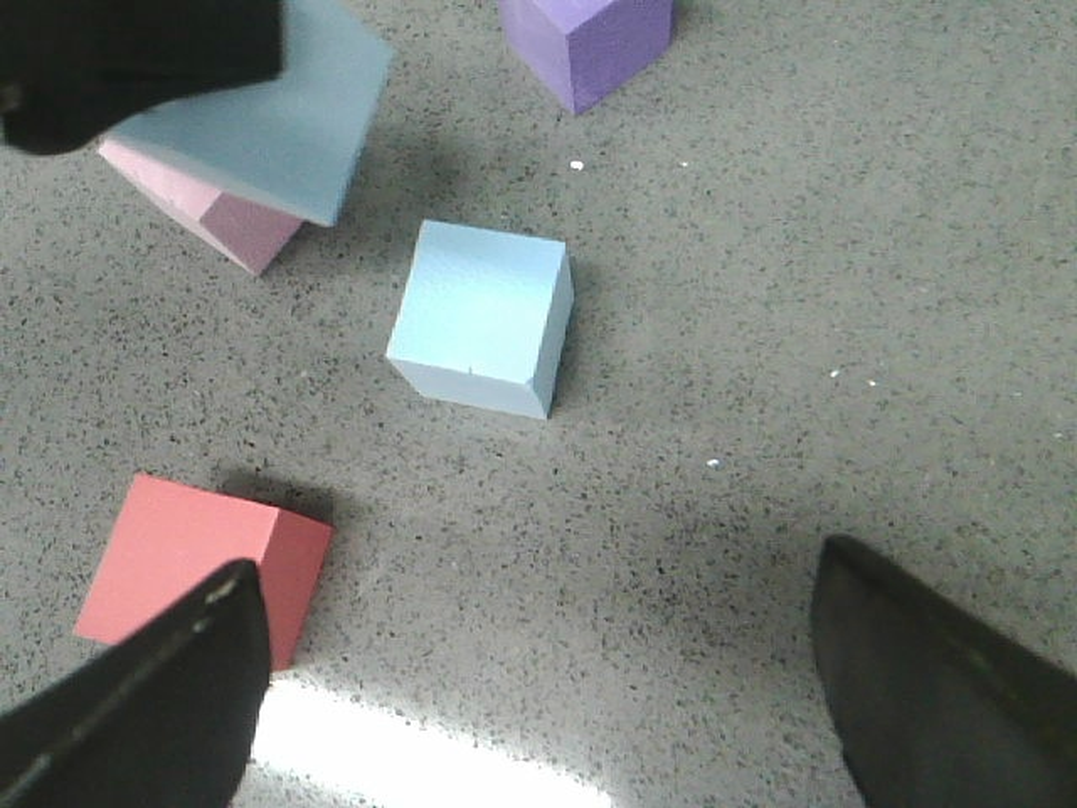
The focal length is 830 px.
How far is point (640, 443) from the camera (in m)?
0.362
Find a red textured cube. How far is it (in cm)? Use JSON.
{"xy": [177, 531], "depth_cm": 30.9}
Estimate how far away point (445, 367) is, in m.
0.315
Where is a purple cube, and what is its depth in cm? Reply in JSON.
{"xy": [584, 46], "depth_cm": 36.8}
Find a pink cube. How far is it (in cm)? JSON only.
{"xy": [248, 231], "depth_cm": 37.8}
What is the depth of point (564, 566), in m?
0.351
